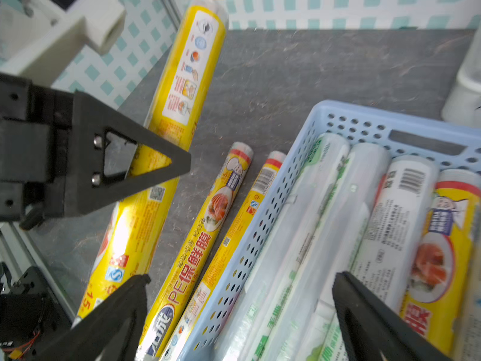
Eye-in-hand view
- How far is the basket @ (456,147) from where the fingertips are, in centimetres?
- 27.6 cm
